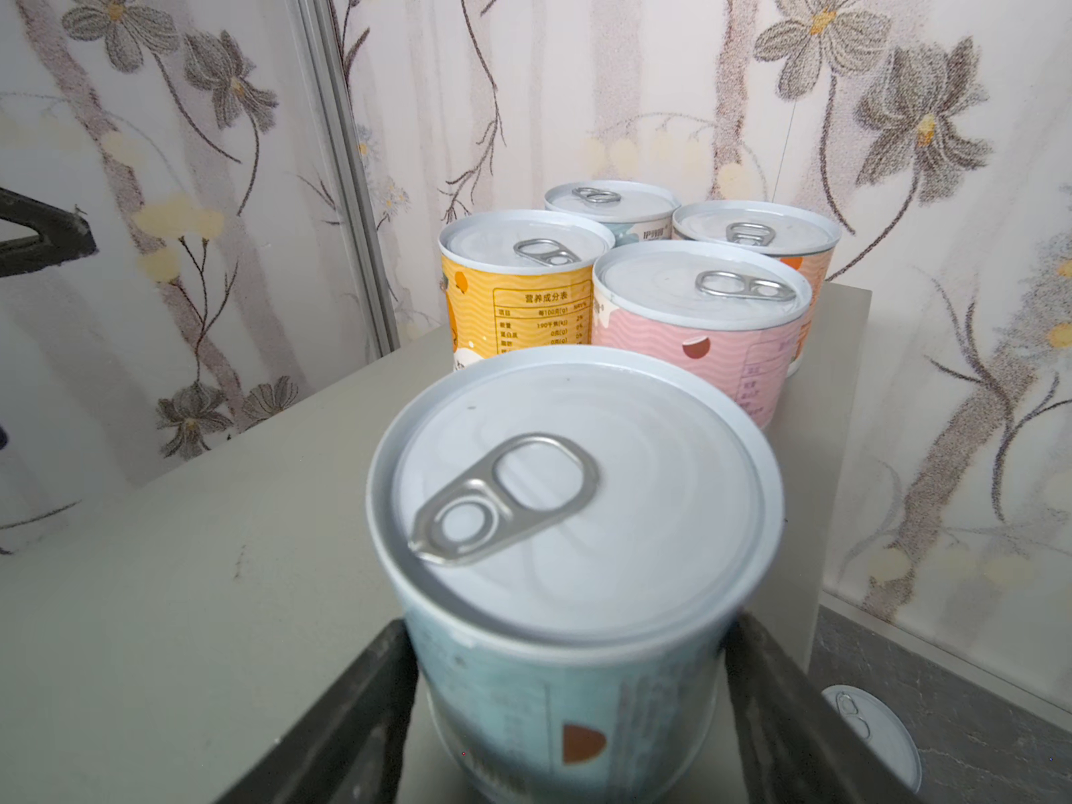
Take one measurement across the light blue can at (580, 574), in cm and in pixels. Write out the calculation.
Physical size ≈ 5.7 cm
Opposite edges: (388, 574), (764, 574)
Size in the image = 764 − 388 = 376 px
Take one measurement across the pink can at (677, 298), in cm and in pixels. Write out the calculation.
Physical size ≈ 7.8 cm
Opposite edges: (597, 258), (796, 357)
Size in the image = √((796 − 597)² + (357 − 258)²) = 222 px
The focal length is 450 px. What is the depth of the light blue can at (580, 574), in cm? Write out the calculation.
Distance = focal length × physical size ÷ size in the image = 450 × 5.7 ÷ 376 = 6.8 cm
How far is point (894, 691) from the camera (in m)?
0.44
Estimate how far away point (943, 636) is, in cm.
49.2
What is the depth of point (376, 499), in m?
0.08
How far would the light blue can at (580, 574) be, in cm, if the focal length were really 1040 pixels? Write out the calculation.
Distance = focal length × physical size ÷ size in the image = 1040 × 5.7 ÷ 376 = 15.8 cm
